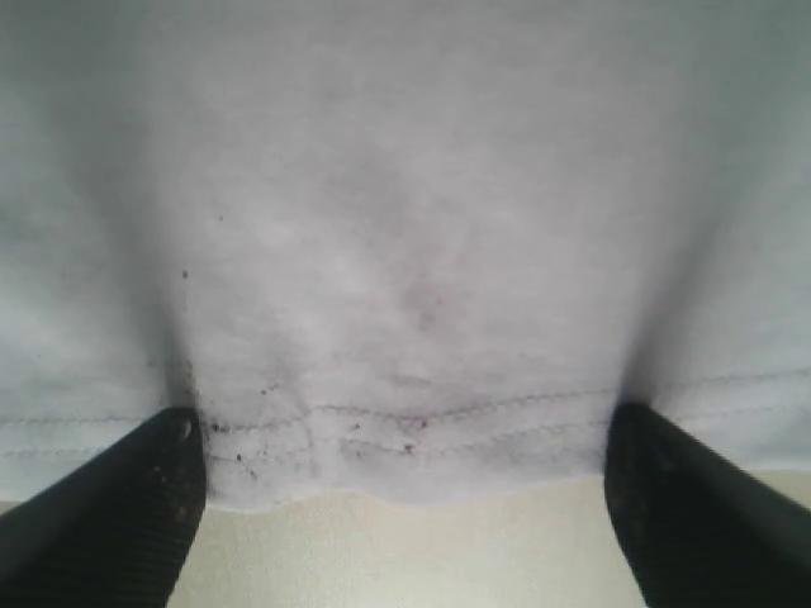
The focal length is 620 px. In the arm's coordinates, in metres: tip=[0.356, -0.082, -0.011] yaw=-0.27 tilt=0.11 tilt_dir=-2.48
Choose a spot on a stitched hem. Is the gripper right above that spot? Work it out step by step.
Stitched hem: pixel (406, 432)
Spot straight below the gripper: (402, 433)
Offset right in the picture ≈ 0.000 m
Offset up in the picture ≈ 0.000 m
Picture right, in the arm's axes = (cos(yaw), sin(yaw)) = (cos(-0.27), sin(-0.27)) = (0.964, -0.267)
Picture up, in the arm's axes = (-sin(yaw), cos(yaw)) = (0.267, 0.964)
Move = offset right * picture right + offset up * picture up = 0.000 * (0.964, -0.267) + 0.000 * (0.267, 0.964) = (0.000, 0.000) m
Goal = tip + move = (0.356, -0.082) + (0.000, 0.000) = (0.356, -0.082) m
Length of the move = sqrt(0.000^2 + 0.000^2) = 0.000 m
Lined up (within 0.02 m)? 0.000 < 0.02, so yes
